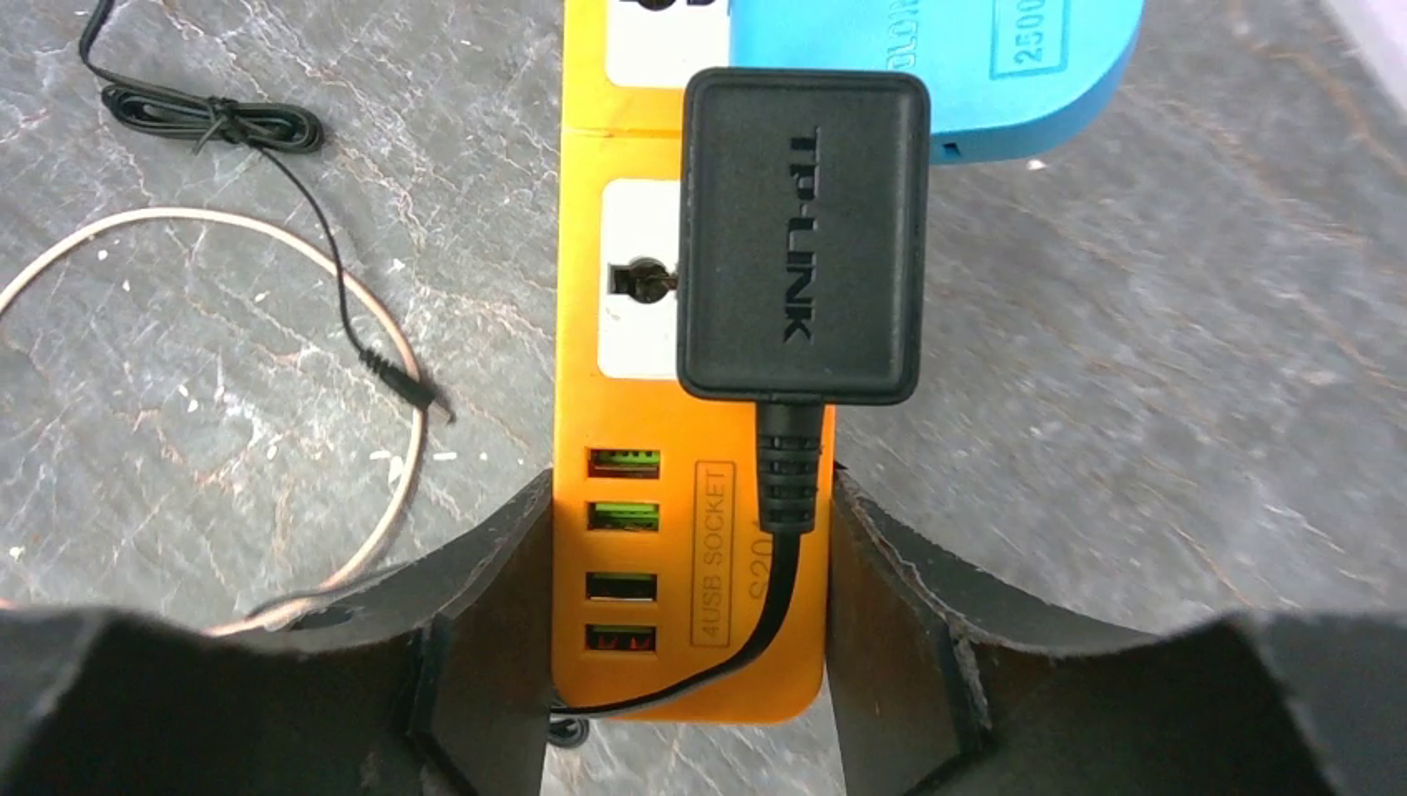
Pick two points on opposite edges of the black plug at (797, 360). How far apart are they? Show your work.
True size ≈ 6.5 cm
Endpoints: (791, 533), (809, 71)
Size in the image = √((809 − 791)² + (533 − 71)²) = 462 px
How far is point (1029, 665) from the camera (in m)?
0.051
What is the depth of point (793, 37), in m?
0.117
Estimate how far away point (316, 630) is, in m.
0.066
